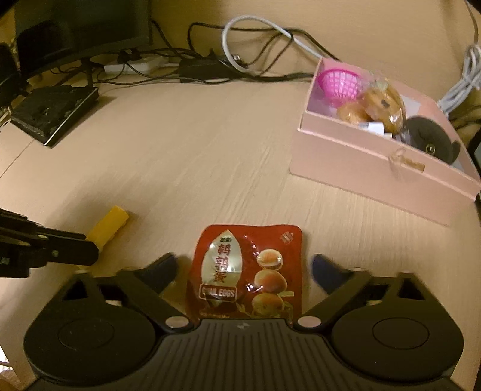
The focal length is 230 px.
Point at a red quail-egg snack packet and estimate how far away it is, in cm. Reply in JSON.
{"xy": [246, 272], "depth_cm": 14.2}
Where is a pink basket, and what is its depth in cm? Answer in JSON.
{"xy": [339, 84], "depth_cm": 25.4}
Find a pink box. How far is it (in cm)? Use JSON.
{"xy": [333, 152], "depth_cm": 17.9}
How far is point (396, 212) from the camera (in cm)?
18.9
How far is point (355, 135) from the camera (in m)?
0.161
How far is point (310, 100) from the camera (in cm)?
18.1
